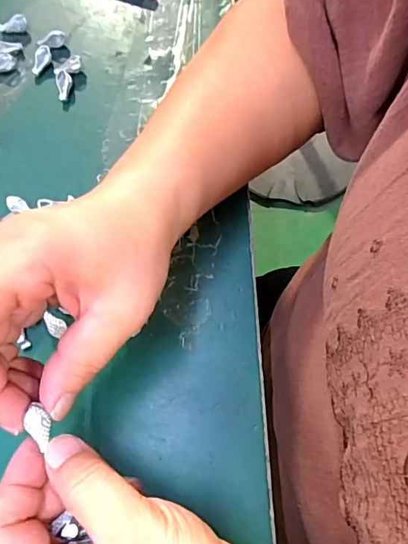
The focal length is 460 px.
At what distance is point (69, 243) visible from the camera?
0.176 m

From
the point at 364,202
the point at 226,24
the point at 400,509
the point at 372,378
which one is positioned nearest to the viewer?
the point at 400,509

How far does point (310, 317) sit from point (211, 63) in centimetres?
16.3

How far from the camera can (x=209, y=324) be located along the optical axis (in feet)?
0.895

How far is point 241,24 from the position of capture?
275 millimetres

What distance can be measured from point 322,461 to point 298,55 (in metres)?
0.234

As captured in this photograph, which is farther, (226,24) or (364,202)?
(226,24)

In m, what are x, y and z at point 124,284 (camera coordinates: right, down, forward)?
(-0.032, 0.006, 0.192)

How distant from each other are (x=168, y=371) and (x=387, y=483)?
0.131 m

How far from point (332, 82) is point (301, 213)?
857 mm

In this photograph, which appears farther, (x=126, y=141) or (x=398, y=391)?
(x=126, y=141)

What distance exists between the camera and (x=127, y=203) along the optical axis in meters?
0.205

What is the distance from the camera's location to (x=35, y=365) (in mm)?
216

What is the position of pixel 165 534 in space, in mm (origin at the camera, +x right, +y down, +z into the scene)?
(-13, 94, 161)

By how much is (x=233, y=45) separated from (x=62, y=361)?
0.647 feet

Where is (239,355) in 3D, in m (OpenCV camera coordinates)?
(0.021, 0.050, 0.266)

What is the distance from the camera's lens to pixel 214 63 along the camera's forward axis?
0.267 metres

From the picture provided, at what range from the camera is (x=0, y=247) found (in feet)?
0.549

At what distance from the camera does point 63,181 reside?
30.8cm

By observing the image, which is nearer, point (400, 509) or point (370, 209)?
point (400, 509)

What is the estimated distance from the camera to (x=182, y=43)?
35.2 centimetres

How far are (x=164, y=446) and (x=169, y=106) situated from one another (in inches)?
7.24

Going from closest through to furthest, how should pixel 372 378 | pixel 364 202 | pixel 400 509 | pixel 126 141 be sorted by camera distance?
pixel 400 509 < pixel 372 378 < pixel 364 202 < pixel 126 141
